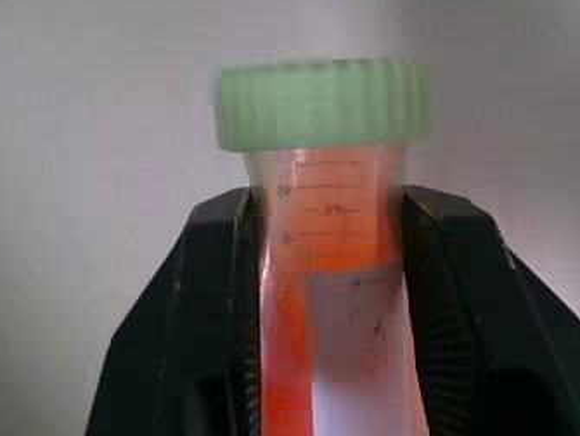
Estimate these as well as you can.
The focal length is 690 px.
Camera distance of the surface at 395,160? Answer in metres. About 0.102 metres
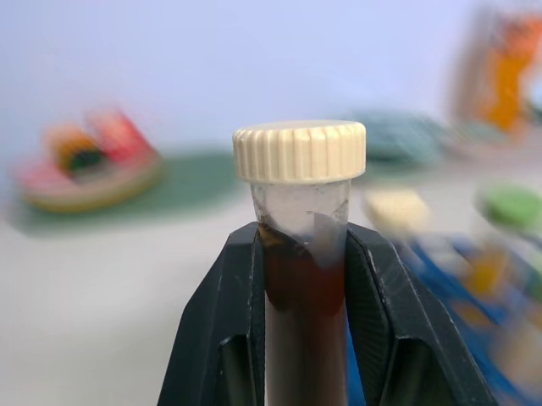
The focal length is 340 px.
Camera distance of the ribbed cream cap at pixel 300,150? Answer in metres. About 0.071 metres
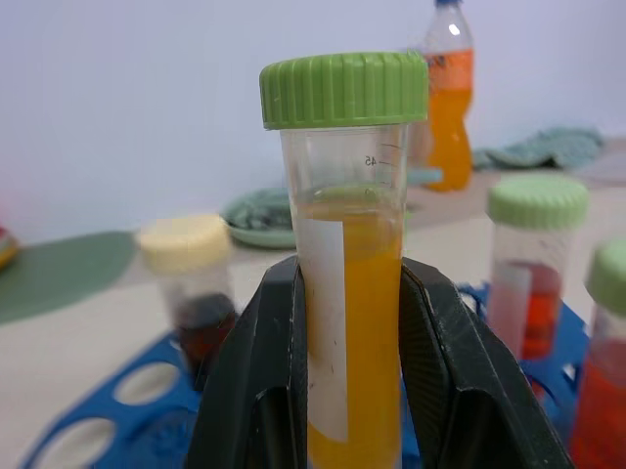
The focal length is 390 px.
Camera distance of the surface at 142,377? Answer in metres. About 0.178 metres
